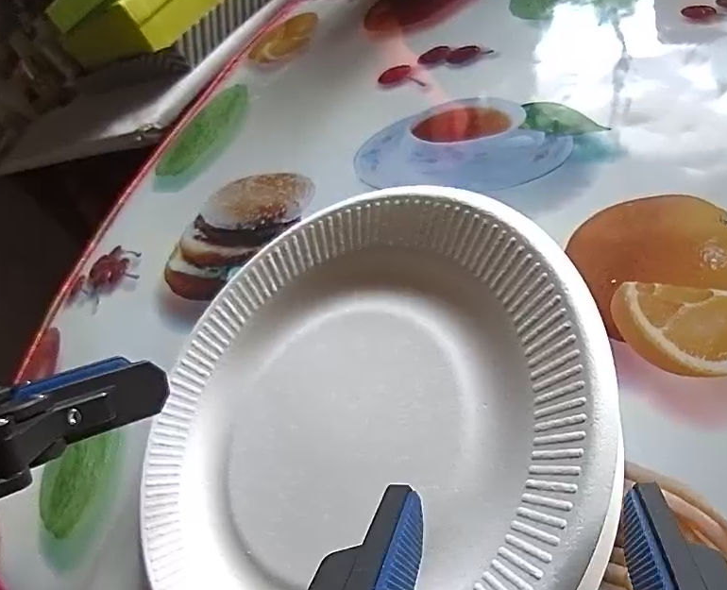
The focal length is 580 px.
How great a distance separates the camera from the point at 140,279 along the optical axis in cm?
33.4

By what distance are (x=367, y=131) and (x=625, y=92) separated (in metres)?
0.133

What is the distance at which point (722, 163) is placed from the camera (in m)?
0.187

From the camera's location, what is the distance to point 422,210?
0.627 feet

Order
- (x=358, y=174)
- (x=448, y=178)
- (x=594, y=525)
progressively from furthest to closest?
1. (x=358, y=174)
2. (x=448, y=178)
3. (x=594, y=525)

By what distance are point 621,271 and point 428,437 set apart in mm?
86

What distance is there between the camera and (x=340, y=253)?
212 mm

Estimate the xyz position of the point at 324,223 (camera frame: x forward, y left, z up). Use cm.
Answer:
(21.7, 1.5, 2.7)

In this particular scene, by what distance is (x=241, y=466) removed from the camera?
19.7 centimetres

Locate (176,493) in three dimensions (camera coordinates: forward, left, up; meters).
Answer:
(0.199, 0.072, -0.069)

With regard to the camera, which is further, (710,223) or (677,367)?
(710,223)

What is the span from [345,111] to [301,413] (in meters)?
0.196

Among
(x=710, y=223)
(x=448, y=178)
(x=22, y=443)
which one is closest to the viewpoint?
(x=22, y=443)

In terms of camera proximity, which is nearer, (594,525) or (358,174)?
(594,525)

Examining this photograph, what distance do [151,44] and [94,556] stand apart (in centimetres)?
49.1

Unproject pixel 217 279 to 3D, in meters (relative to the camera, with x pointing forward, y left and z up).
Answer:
(0.291, 0.075, 0.008)

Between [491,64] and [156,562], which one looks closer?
[156,562]

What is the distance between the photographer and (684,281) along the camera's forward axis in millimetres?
168

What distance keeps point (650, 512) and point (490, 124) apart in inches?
8.21

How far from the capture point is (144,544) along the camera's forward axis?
0.190 m

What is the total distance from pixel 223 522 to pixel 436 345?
9.6cm

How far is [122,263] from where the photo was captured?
35.7 cm

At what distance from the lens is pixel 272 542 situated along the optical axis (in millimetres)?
173
